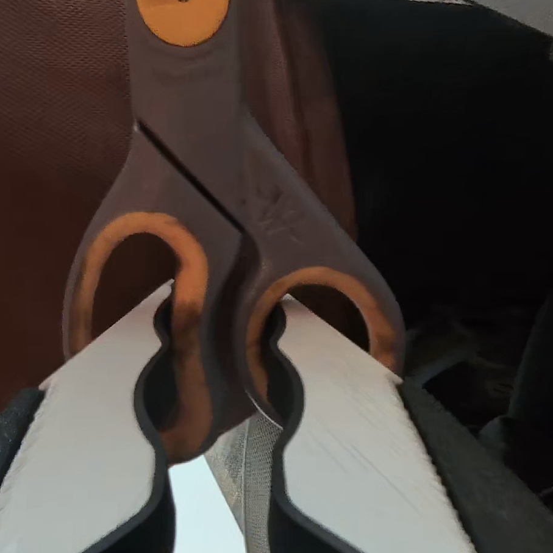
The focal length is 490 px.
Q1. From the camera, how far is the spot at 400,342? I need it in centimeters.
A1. The spot at 400,342 is at a depth of 12.0 centimeters.

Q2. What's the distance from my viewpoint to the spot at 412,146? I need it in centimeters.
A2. In this image, the depth of the spot at 412,146 is roughly 34.3 centimeters.

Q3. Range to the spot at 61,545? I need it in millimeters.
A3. Relative to the camera, the spot at 61,545 sits at a depth of 59 millimeters.

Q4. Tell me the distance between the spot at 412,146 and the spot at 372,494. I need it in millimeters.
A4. The vector from the spot at 412,146 to the spot at 372,494 has a length of 301 millimeters.

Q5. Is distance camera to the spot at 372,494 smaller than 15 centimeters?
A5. yes

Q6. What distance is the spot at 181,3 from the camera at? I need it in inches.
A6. The spot at 181,3 sits 3.7 inches from the camera.

